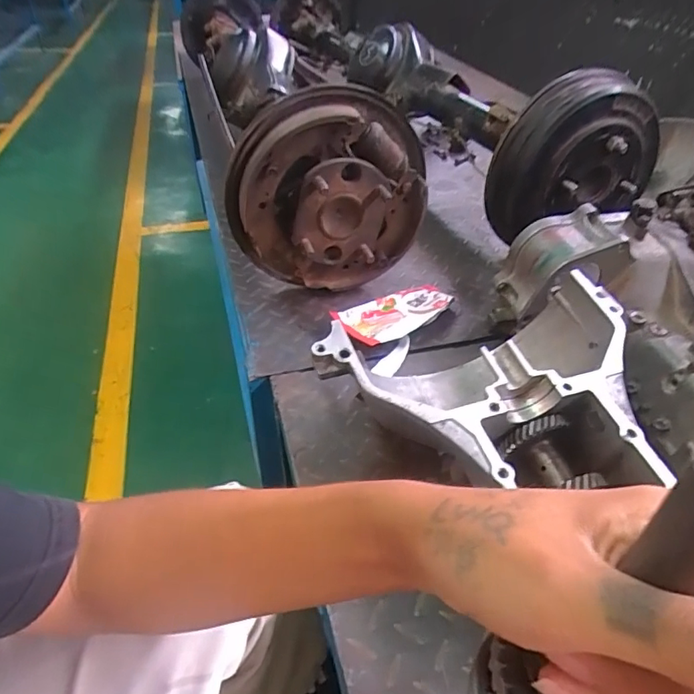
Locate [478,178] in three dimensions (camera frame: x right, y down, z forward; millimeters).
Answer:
(299, -384, 1143)

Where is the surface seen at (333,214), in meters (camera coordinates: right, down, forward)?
(-0.018, -0.170, 0.645)

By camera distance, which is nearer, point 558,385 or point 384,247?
point 558,385

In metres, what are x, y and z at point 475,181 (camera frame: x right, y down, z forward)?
(0.291, -0.374, 1.137)

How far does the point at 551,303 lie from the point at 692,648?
0.479 m

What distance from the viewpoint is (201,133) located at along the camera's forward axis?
8.003 ft

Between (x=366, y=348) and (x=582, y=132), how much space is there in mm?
427

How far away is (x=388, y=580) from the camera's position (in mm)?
226

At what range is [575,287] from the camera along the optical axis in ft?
1.752

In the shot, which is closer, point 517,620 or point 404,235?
point 517,620

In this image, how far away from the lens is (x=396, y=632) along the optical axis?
15.33 inches

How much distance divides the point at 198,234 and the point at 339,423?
2.174 meters

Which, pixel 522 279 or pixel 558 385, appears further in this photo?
pixel 522 279

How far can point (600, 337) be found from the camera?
0.502 m

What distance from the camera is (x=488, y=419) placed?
405 millimetres

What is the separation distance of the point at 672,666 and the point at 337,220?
23.17 inches

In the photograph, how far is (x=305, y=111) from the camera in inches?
23.40

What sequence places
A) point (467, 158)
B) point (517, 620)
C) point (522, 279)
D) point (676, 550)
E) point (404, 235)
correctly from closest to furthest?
point (676, 550)
point (517, 620)
point (522, 279)
point (404, 235)
point (467, 158)

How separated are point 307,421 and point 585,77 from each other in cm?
61.7

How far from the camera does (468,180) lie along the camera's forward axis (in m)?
1.159

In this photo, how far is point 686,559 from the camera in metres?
0.129

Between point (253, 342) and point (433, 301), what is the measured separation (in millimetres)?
257

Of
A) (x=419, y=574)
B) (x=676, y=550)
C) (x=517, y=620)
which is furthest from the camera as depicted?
(x=419, y=574)
